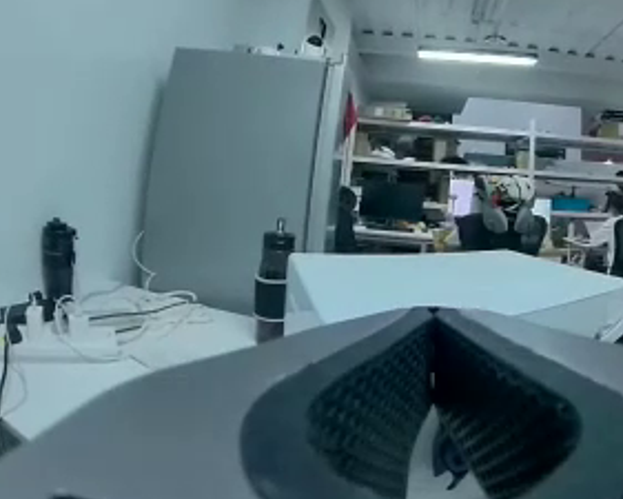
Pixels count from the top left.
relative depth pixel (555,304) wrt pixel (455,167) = -272.1 cm
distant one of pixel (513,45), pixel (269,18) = pixel (513,45)
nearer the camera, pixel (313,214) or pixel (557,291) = pixel (557,291)
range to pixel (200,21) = 113.6 cm
